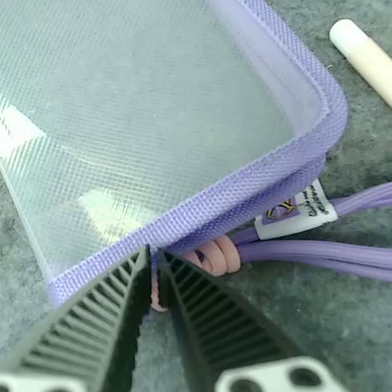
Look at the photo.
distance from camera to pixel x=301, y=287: 15 centimetres.
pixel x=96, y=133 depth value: 17 centimetres.
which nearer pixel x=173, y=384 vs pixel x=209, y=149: Pixel x=173, y=384.
